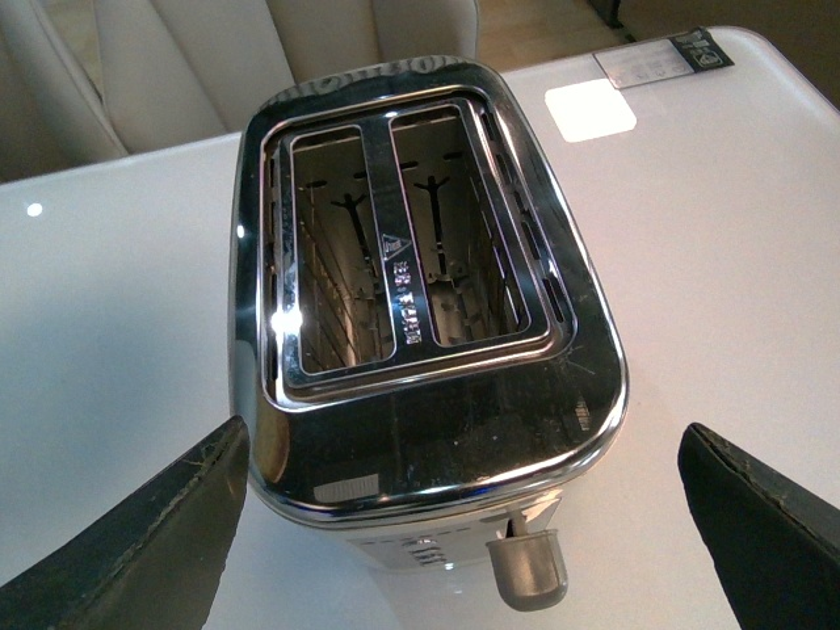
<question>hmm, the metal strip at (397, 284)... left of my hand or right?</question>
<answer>left</answer>
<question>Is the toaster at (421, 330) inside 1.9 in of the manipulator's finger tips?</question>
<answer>no</answer>
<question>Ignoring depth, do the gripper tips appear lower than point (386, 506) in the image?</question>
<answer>no</answer>
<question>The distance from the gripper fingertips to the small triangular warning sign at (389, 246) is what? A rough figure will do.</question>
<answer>about 5 in</answer>
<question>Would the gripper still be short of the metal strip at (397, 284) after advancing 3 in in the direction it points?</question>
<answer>yes</answer>
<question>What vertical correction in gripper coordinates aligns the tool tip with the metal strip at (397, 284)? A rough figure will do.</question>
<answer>1 in down</answer>
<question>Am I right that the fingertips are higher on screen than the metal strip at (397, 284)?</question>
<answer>no</answer>
